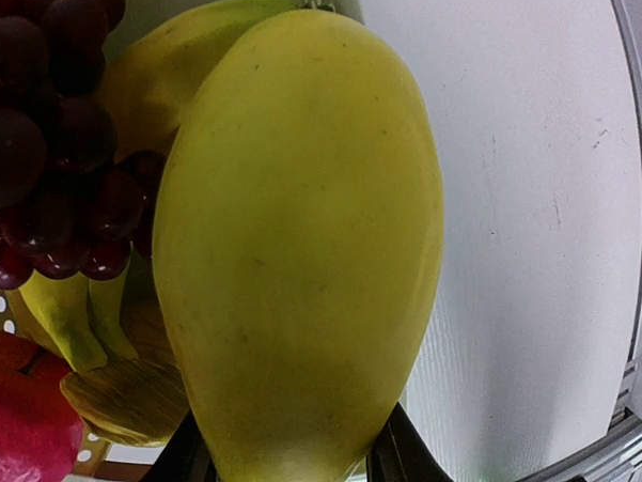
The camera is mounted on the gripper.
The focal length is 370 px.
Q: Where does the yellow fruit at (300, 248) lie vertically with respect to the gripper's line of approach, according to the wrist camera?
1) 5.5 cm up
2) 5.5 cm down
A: 1
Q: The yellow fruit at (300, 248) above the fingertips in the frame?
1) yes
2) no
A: 1
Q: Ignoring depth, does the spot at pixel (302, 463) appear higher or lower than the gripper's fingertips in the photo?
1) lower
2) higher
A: 1
